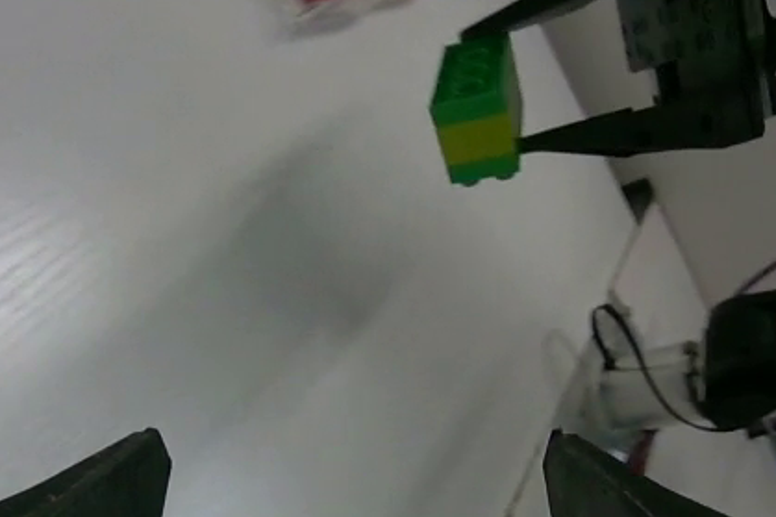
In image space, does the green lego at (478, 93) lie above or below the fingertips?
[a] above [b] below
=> [a] above
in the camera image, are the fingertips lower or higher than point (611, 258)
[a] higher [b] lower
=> [b] lower
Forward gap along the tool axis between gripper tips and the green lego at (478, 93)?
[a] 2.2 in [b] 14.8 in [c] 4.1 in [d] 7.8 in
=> [d] 7.8 in
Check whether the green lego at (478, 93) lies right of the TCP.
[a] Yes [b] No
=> [a] Yes
